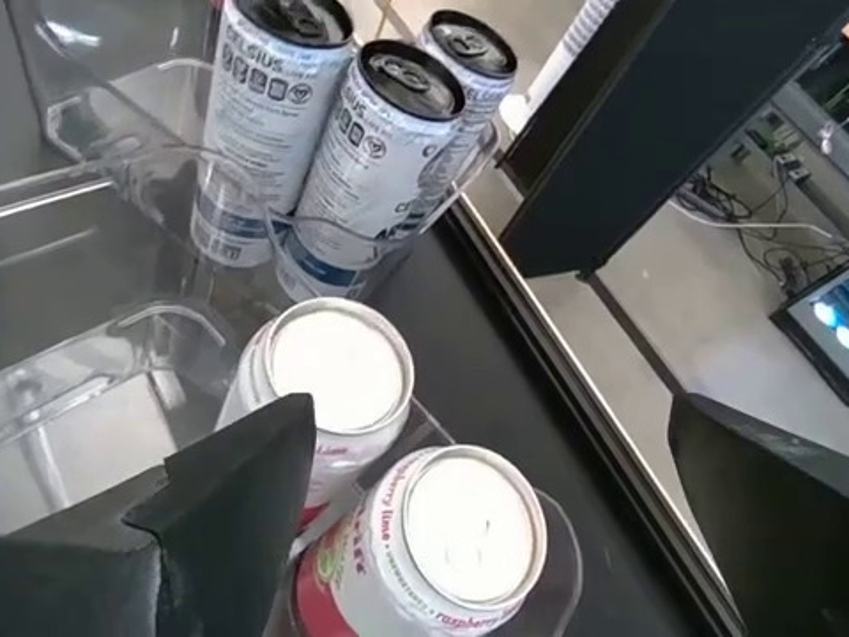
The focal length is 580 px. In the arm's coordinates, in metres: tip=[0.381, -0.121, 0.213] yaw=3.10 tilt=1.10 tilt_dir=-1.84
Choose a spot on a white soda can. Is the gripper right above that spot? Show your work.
White soda can: pixel (423, 567)
Spot straight below the gripper: (267, 635)
Gap right in the picture ≈ 0.023 m
Gap up in the picture ≈ 0.000 m
Picture right, in the arm's axes = (cos(yaw), sin(yaw)) = (cos(3.10), sin(3.10)) = (-0.999, 0.042)
Picture up, in the arm's axes = (-sin(yaw), cos(yaw)) = (-0.042, -0.999)
Move = gap right · picture right + gap up · picture up = 0.023 · (-0.999, 0.042) + 0.000 · (-0.042, -0.999) = (-0.023, 0.001) m
Goal = tip + move = (0.381, -0.121) + (-0.023, 0.001) = (0.358, -0.120) m
Distance to move = √((-0.023)² + 0.001²) = 0.023 m
Lined up (within 0.02 m)? 0.023 ≥ 0.02, so no
